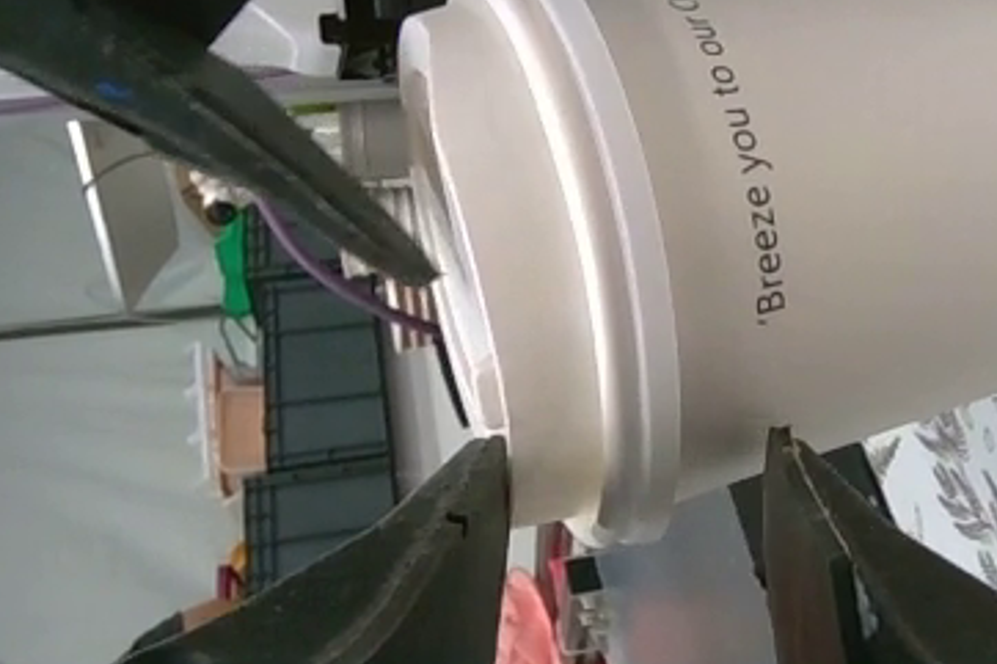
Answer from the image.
Question: left/right distance from the fingertips to the cup
In cm, please. Answer in JSON. Positive means right.
Answer: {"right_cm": 1.2}

Question: I'd like the distance from the camera to the cup. In cm, please. Answer in JSON.
Answer: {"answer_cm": 13.6}

